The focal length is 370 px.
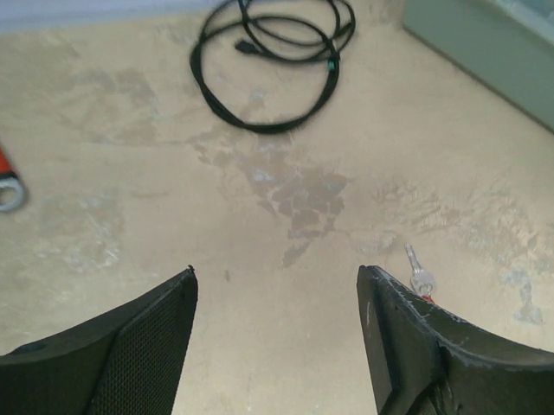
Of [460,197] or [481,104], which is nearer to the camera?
[460,197]

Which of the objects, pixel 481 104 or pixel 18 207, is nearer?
pixel 18 207

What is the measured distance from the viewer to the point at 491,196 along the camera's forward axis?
40.1 centimetres

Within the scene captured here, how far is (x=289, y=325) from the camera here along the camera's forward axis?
33.5 cm

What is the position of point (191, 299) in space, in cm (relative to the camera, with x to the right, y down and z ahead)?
(-2.8, 3.1, 12.6)

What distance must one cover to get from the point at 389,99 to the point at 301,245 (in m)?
0.215

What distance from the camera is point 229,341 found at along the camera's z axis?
1.071 ft

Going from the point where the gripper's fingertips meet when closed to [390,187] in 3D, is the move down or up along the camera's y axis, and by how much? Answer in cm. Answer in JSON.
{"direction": "up", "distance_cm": 4.8}

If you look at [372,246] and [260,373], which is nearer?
[260,373]

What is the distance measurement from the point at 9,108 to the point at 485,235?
1.685 feet

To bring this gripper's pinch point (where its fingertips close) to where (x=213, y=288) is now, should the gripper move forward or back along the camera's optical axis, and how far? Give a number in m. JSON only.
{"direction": "forward", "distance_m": 0.195}

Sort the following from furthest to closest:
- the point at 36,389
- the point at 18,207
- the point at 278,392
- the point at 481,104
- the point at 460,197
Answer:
the point at 481,104 > the point at 460,197 > the point at 18,207 > the point at 278,392 > the point at 36,389

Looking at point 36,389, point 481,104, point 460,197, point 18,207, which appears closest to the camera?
point 36,389

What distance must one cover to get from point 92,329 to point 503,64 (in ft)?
1.603

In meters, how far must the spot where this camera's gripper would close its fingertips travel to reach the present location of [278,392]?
0.211

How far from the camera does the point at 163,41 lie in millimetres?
446

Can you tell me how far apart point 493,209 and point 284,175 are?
235mm

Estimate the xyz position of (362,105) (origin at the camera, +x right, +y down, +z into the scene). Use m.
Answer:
(0.101, -0.121, 0.434)

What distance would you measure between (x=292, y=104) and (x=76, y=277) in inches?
10.97

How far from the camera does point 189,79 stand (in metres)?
0.428

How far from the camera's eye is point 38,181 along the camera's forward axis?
36.9 centimetres

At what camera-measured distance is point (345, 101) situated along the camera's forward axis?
17.10 inches

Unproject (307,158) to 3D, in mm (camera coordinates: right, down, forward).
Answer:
(34, -53, 401)

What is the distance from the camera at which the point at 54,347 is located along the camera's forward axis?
2.78 inches

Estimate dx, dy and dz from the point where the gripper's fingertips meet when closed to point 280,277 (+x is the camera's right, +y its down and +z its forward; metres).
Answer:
(0.001, 0.040, 0.203)

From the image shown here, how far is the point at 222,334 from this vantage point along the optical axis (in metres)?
0.328

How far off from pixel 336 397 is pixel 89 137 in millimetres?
345
